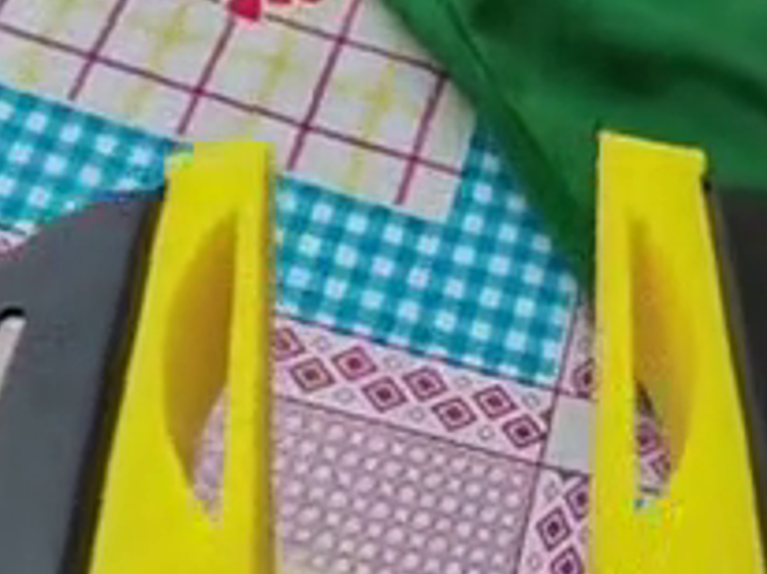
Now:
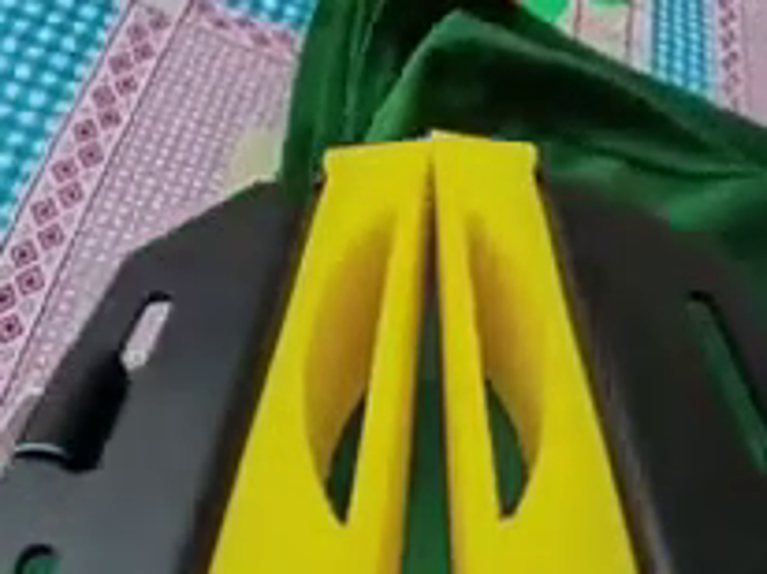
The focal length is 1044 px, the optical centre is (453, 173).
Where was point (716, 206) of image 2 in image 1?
out of view
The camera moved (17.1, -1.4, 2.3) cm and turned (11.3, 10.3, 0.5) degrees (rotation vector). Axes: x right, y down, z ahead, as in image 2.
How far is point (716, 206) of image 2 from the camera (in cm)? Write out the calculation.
Match in image 1: out of view, so can't triangulate
Estimated depth ≈ 53.9 cm
